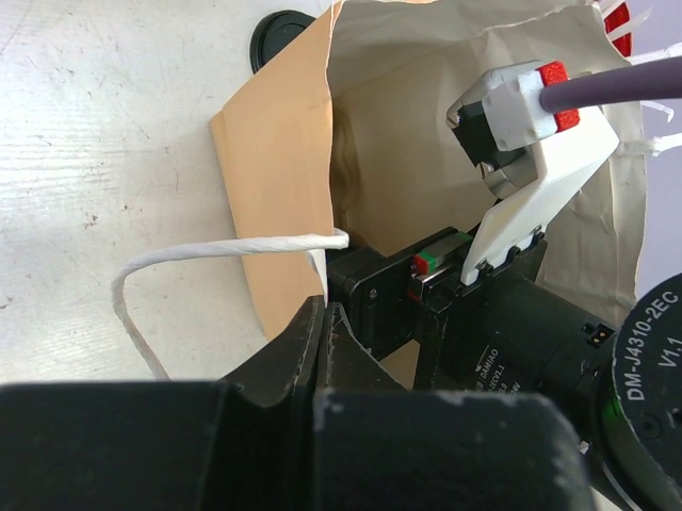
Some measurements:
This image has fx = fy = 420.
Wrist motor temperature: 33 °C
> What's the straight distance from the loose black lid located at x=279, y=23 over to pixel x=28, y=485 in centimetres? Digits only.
41.0
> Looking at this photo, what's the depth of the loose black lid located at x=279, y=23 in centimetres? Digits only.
37.0
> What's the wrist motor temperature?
33 °C
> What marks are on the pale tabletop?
Small dark scuffs and specks
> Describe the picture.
Black gripper jaws are at the white twisted handle of an open brown paper bag on a scuffed pale table, with another robot arm part reaching across the bag.
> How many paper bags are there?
There is one paper bag.
